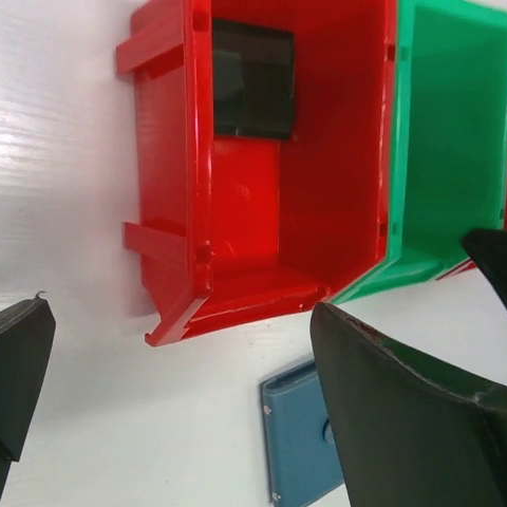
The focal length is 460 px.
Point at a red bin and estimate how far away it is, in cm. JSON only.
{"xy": [258, 235], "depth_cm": 29.5}
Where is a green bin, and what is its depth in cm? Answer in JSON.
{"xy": [459, 36], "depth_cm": 28.2}
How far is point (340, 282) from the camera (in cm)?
26.6
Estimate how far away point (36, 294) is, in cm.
22.9
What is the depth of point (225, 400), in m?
0.304
